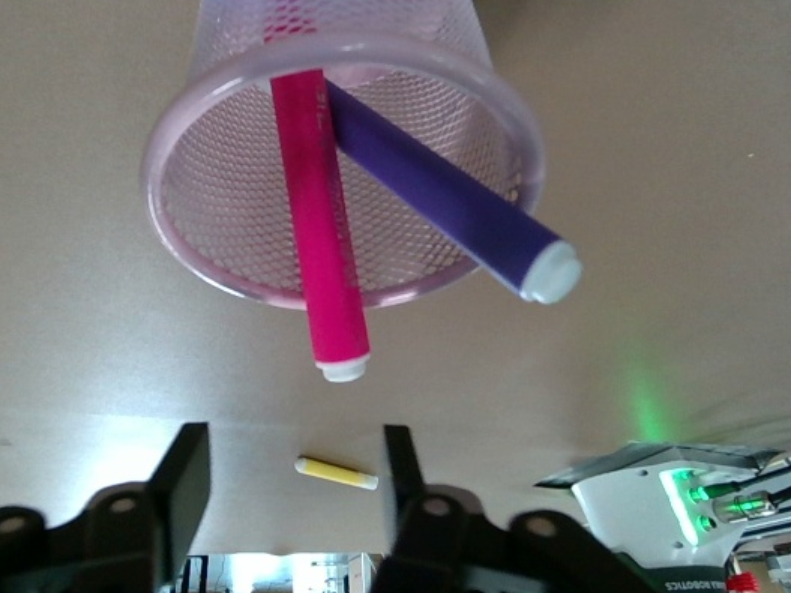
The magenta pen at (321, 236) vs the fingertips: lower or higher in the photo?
Higher.
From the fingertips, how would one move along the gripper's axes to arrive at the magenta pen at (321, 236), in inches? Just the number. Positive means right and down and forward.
0.3, -2.6, -1.3
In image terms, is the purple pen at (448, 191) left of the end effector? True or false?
False.
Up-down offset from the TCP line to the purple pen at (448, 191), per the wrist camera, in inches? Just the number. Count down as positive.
-3.0
